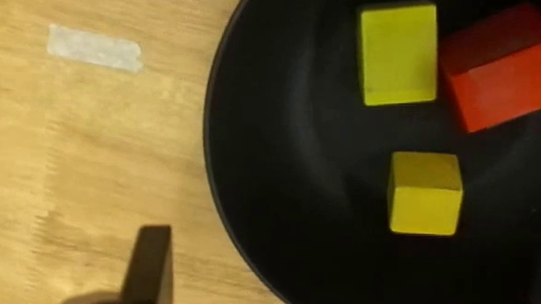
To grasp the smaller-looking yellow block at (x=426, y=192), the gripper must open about 2.9 cm.
